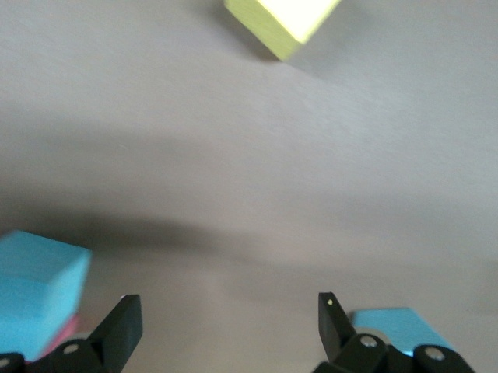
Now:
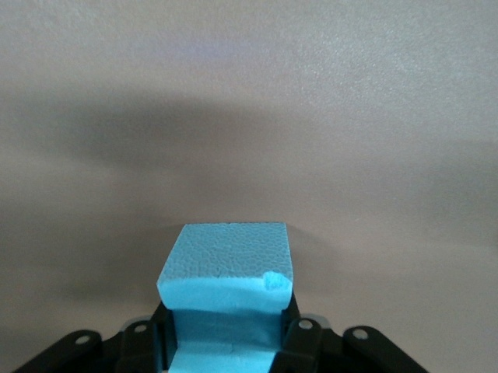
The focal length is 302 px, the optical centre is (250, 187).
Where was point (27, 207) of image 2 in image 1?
[261, 303]
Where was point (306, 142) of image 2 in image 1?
[425, 264]
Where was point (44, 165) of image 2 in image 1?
[279, 278]
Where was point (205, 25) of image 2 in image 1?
[384, 207]
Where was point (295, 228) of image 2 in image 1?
[414, 310]
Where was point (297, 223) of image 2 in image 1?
[415, 307]
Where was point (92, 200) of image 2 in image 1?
[303, 298]
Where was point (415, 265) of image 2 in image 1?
[475, 329]
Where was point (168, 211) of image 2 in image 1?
[346, 303]
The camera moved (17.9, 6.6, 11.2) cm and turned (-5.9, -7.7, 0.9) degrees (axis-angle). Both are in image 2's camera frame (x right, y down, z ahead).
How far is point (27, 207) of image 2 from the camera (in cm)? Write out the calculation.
In image 1: (261, 303)
Lens distortion: small
With the camera's turn undone = (261, 303) rotated by (5.9, 7.7, -0.9) degrees = (303, 269)
Parallax in x = 303 − 27 = 276 px
Pixels from centre = 303 − 250 = 53 px
Depth = (focal length × move right − pixels from centre × move ahead) / parallax = (302 × 17.9 − 53 × 11.2) / 276 = (5405.8 − 593.6) / 276 = 4812.2 / 276 = 17.4 cm
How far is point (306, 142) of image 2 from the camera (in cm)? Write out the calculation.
In image 1: (425, 264)
Lens distortion: small
With the camera's turn undone = (425, 264) rotated by (5.9, 7.7, -0.9) degrees = (481, 234)
Parallax in x = 481 − 306 = 175 px
Pixels from centre = 481 − 250 = 231 px
Depth = (focal length × move right − pixels from centre × move ahead) / parallax = (302 × 17.9 − 231 × 11.2) / 175 = (5405.8 − 2587.2) / 175 = 2818.6 / 175 = 16.1 cm
